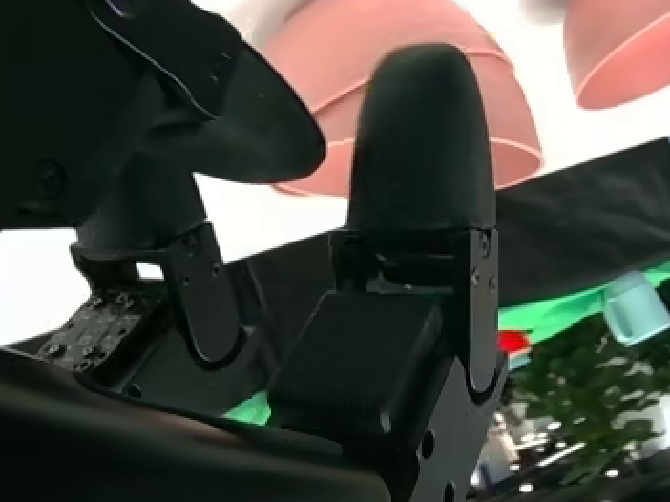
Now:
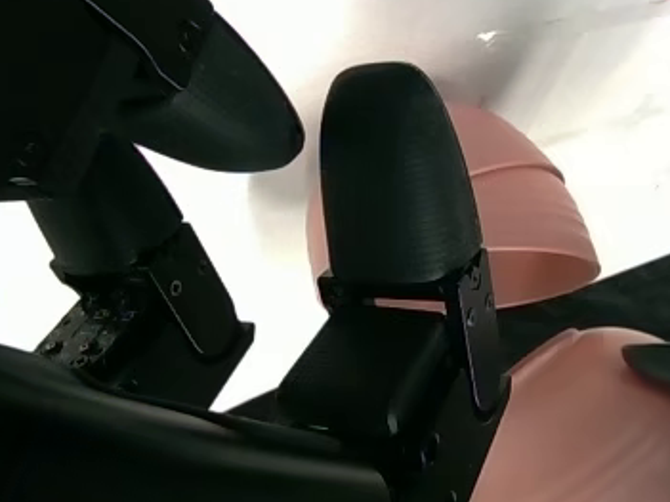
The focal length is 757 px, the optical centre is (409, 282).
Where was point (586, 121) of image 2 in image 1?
[537, 13]
